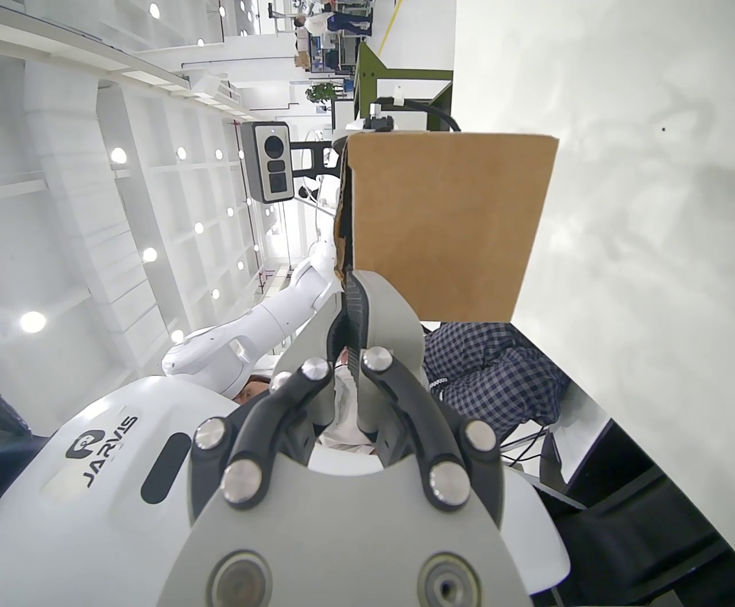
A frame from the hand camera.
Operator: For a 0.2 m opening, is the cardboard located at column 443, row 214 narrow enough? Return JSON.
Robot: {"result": true}
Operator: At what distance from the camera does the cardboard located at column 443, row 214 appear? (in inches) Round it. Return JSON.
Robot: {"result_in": 5}
